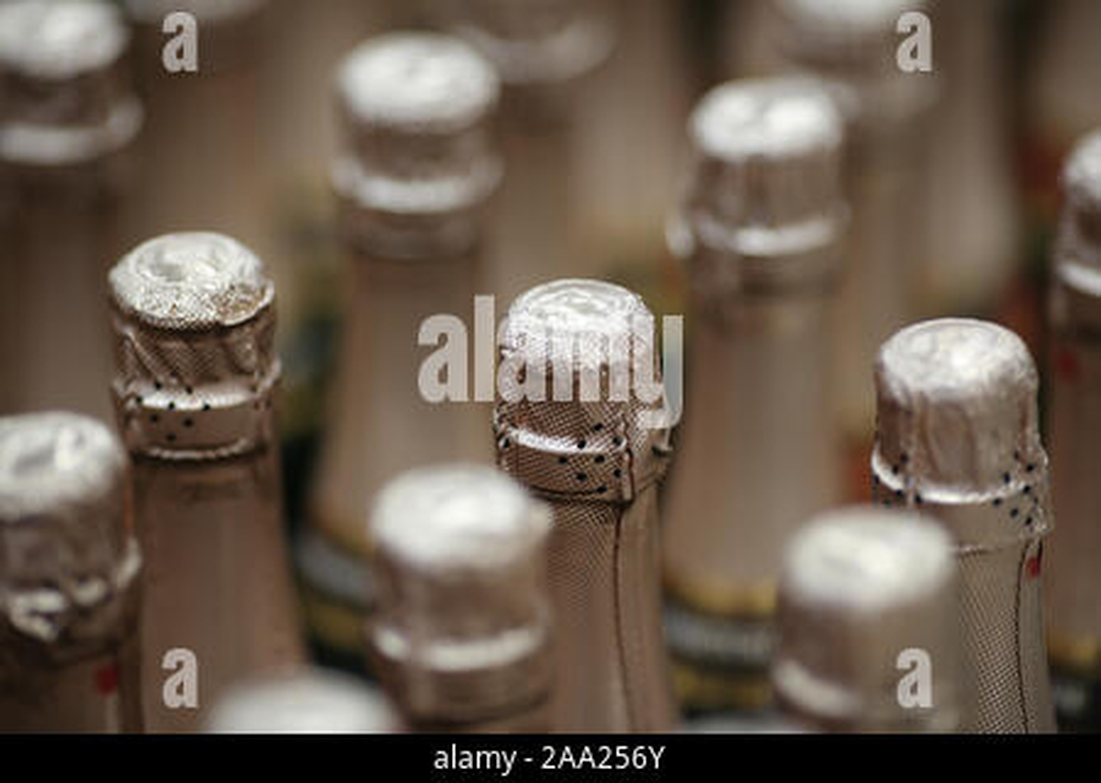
Question: What gripper opening do I need for the silver foil cap seen at <461, 593>?
A) 2.1 inches
B) 1.2 inches
C) 4.0 inches
Answer: B

Question: Between the blurred bottle in background seen at <752, 373> and the silver foil cap seen at <461, 593>, which is further from where the shot was taken?
A) the silver foil cap
B) the blurred bottle in background
Answer: B

Question: What length does the silver foil cap seen at <461, 593> have?
A) 6.6 inches
B) 1.7 inches
C) 3.4 inches
D) 12.8 inches
Answer: B

